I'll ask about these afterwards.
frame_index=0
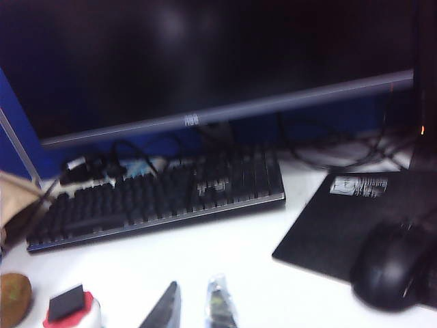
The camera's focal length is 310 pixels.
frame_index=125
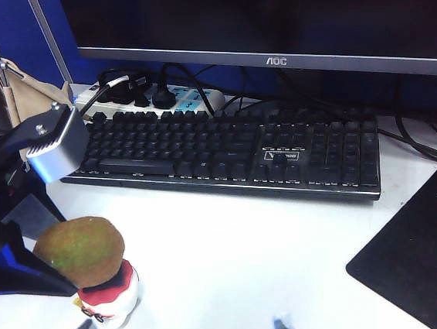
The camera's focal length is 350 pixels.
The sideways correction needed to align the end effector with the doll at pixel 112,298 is 3.4 in left.
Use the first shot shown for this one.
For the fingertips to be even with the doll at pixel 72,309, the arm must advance 4.9 in.
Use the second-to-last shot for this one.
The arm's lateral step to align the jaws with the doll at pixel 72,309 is 5.7 in left.
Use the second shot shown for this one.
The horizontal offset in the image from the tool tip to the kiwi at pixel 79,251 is 3.9 in left.
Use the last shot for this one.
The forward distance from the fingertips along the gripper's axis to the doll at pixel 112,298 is 5.8 in.
